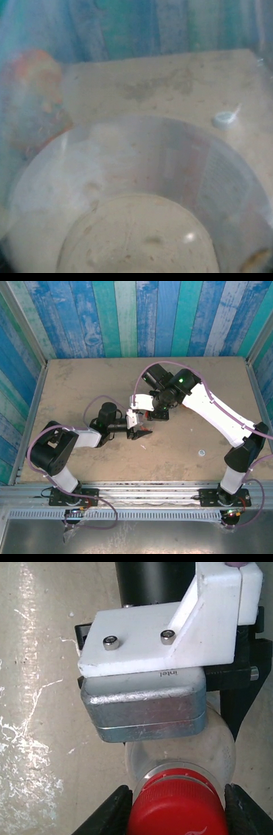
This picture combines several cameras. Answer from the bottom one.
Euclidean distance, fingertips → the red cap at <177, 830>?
about 1.9 cm

